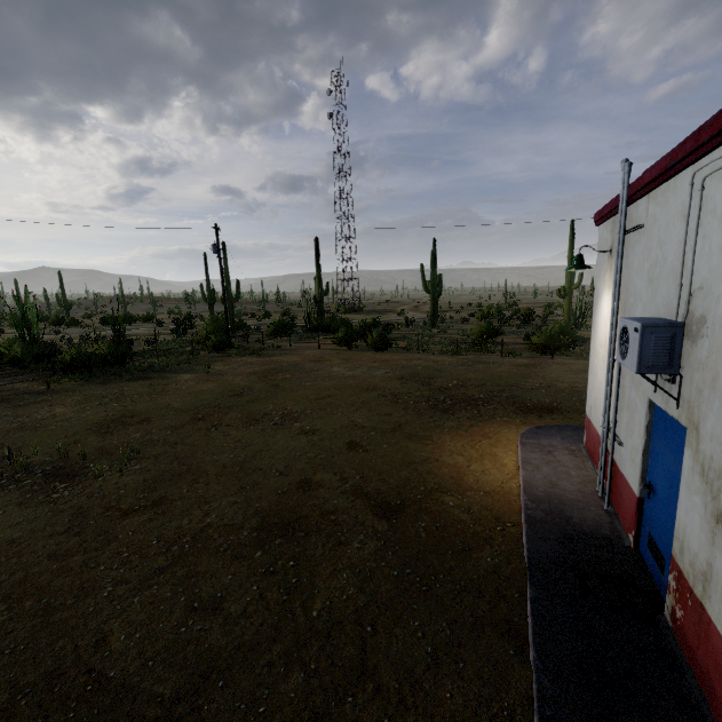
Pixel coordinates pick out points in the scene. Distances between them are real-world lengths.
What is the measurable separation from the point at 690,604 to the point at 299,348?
2486cm

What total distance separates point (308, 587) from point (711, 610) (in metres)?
4.10

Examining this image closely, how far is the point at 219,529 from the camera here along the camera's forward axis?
19.6 ft

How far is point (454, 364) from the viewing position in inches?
738

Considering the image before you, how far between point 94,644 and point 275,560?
6.87ft

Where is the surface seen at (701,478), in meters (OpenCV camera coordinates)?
(3.14, 1.09, 3.36)

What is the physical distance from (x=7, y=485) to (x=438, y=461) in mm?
9142

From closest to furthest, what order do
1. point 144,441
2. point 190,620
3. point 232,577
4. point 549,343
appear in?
point 190,620 → point 232,577 → point 144,441 → point 549,343

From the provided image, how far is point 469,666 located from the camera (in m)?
3.62

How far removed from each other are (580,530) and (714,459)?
2.91 meters

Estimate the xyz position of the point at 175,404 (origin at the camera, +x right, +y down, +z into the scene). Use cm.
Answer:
(-665, 157, 1316)

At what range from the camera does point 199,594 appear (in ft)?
15.2

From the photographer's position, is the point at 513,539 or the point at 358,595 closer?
the point at 358,595

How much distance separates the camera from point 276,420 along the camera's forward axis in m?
11.1

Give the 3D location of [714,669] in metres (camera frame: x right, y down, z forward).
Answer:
(2.99, 2.61, 3.08)

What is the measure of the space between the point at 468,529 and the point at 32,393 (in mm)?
18479

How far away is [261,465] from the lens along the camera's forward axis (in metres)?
8.18

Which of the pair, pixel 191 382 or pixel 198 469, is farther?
pixel 191 382

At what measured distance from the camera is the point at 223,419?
11341mm

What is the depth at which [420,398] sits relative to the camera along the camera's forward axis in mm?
12437

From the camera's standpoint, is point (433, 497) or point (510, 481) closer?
point (433, 497)

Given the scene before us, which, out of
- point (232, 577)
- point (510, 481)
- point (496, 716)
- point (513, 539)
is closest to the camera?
point (496, 716)

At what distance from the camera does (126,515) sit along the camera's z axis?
6485 millimetres
